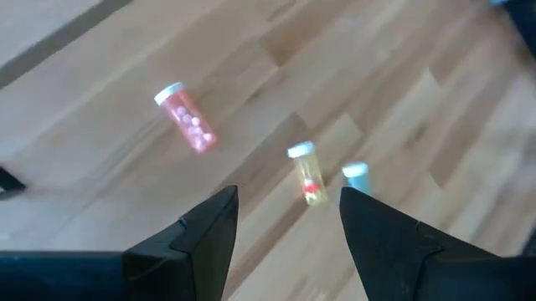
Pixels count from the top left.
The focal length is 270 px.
Cropping away the upper part of the picture bit by bit, which of the yellow bottle near 302,150 or the pink bottle near 172,99 is the last to remain? -> The yellow bottle.
If columns are counted from the image's left edge, is the yellow bottle near 302,150's column number minus the pink bottle near 172,99's positive or negative? -> Positive.
If the picture were rotated 270 degrees clockwise, would the yellow bottle near 302,150 appear above or below the pink bottle near 172,99? -> Above.
